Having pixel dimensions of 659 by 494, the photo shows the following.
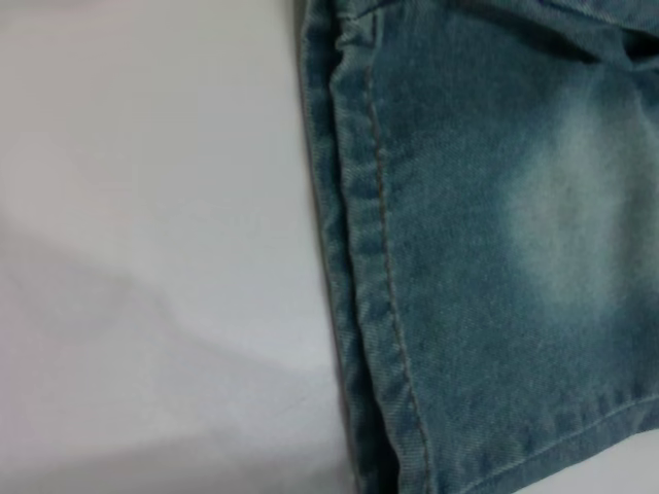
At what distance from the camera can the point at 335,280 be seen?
0.195 meters

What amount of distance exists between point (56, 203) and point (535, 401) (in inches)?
8.00

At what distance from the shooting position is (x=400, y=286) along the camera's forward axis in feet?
0.692

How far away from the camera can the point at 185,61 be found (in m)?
0.164

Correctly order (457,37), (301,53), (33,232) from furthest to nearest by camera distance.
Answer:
(457,37) → (301,53) → (33,232)

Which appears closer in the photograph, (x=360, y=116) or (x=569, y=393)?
(x=360, y=116)

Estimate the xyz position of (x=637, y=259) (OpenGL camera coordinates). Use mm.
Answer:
(158, -5, -318)

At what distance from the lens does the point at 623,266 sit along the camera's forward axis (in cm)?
31.0

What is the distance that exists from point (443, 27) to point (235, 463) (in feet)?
0.535

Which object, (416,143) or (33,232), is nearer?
(33,232)

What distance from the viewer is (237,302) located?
0.173 metres

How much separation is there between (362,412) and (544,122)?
14.6cm

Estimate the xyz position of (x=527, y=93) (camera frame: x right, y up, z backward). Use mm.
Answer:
(83, 64, -257)

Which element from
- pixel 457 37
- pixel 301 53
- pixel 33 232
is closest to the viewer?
pixel 33 232

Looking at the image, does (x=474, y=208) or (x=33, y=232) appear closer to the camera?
(x=33, y=232)

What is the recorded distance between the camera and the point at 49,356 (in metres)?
0.142

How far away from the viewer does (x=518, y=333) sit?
0.839ft

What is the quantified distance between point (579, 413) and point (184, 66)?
0.741ft

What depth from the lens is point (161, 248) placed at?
159 millimetres

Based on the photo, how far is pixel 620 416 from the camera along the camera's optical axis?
1.001 feet

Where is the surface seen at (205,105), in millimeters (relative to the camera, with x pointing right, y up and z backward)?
(-31, 38, -168)

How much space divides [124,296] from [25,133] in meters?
0.043

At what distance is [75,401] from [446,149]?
5.76 inches
